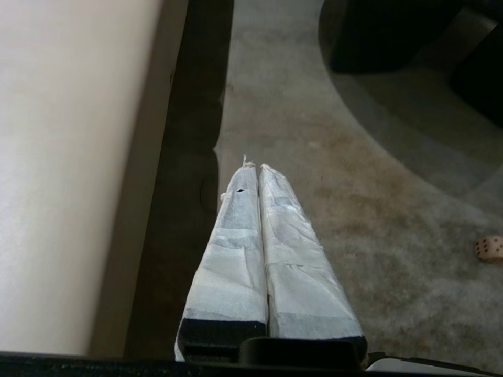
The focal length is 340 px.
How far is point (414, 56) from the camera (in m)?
1.043
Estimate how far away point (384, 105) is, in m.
0.951
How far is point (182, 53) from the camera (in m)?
0.958
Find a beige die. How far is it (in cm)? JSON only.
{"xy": [493, 249], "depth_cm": 74.1}
